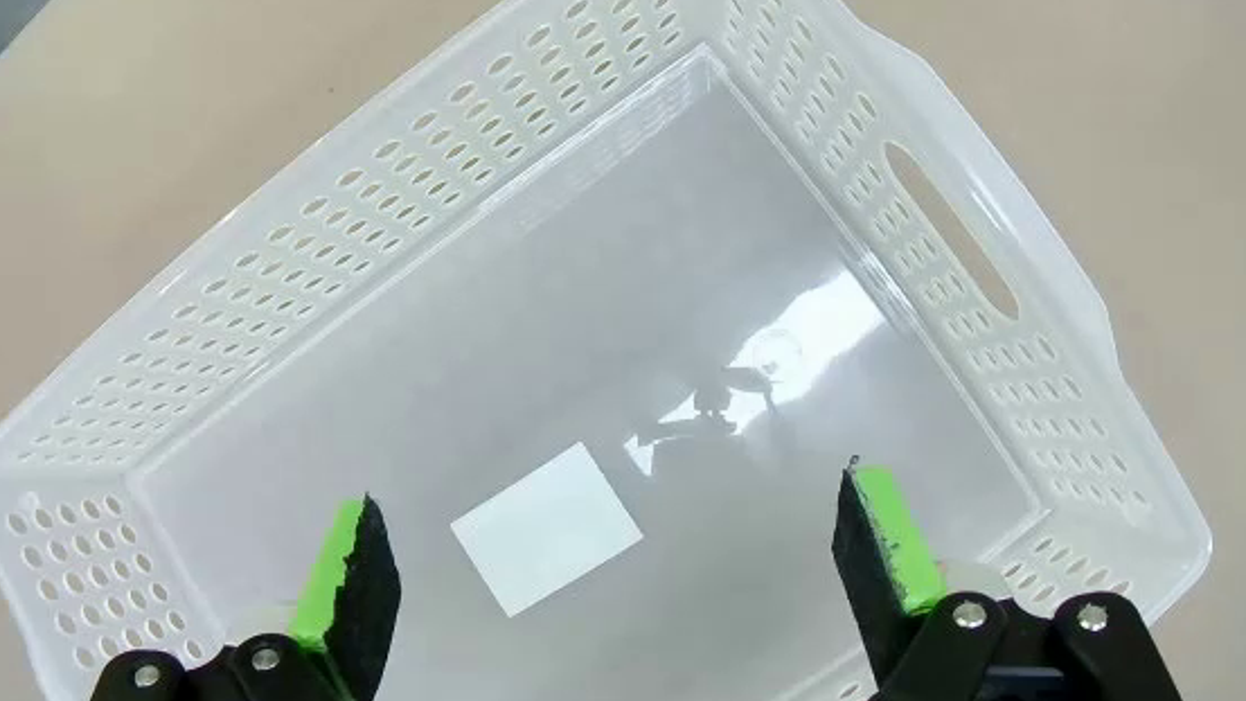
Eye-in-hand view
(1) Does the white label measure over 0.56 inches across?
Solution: Yes
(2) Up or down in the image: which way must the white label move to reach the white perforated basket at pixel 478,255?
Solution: Up
